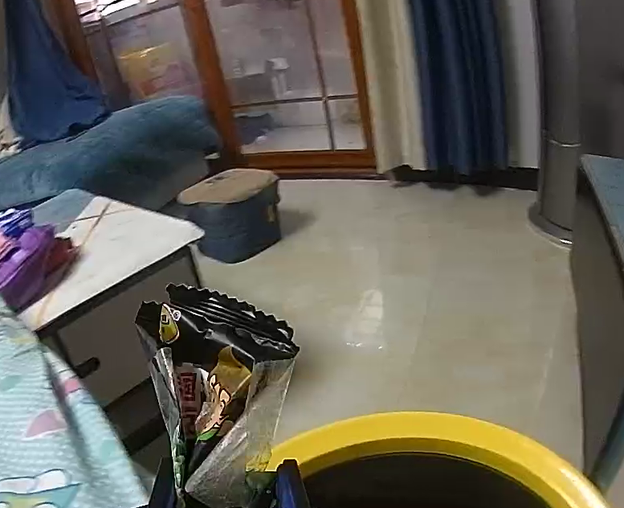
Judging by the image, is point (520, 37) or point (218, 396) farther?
point (520, 37)

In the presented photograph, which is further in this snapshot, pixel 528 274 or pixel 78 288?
pixel 528 274

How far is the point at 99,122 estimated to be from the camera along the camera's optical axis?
214.7 cm

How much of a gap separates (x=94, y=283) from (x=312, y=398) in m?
0.54

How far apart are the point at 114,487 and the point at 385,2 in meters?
1.84

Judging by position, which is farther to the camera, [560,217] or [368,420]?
[560,217]

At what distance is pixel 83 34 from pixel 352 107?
5.172ft

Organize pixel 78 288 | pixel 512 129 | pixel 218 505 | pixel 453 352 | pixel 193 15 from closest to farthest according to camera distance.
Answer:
1. pixel 218 505
2. pixel 78 288
3. pixel 453 352
4. pixel 512 129
5. pixel 193 15

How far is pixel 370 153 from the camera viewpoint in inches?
88.18

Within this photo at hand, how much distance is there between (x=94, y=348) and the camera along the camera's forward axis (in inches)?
31.47

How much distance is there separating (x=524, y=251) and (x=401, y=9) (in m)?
0.94

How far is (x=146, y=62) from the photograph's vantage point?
247.4 centimetres

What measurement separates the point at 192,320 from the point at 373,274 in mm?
1386

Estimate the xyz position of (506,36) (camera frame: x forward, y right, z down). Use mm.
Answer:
(1664, 761, -856)

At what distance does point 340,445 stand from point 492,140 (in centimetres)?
177.0

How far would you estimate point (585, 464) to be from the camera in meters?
0.71

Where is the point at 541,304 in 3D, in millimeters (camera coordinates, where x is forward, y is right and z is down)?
(1251, 636, 109)

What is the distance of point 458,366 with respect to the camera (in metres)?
1.08

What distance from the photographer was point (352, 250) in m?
1.64

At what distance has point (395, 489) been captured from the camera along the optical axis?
31.4 centimetres

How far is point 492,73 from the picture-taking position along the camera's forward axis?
5.518ft

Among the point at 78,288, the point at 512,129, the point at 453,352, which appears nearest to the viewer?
the point at 78,288

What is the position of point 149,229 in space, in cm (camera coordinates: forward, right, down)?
(92.9, -31.3, -5.4)
